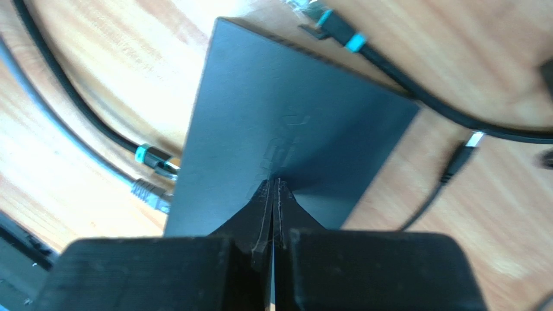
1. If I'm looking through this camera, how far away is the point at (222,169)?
0.155 meters
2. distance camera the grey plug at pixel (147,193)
0.193 meters
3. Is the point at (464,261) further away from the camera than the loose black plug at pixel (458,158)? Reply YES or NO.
NO
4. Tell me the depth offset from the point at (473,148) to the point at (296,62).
-0.022 meters
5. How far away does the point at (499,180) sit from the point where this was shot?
0.147 meters
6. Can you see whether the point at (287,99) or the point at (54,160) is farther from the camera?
The point at (54,160)
